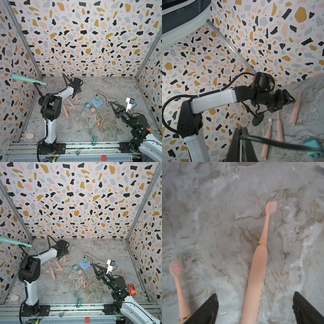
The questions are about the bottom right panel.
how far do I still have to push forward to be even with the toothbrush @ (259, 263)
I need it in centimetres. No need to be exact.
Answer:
5 cm or so.
